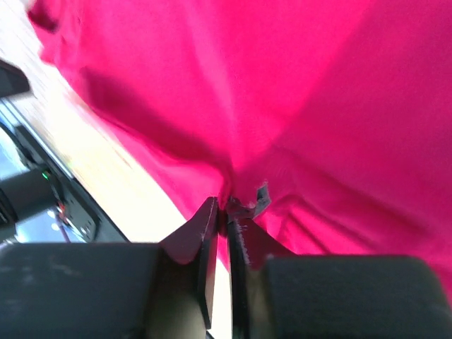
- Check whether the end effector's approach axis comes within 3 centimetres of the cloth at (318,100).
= no
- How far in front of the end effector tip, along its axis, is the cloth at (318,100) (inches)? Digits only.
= 1.0
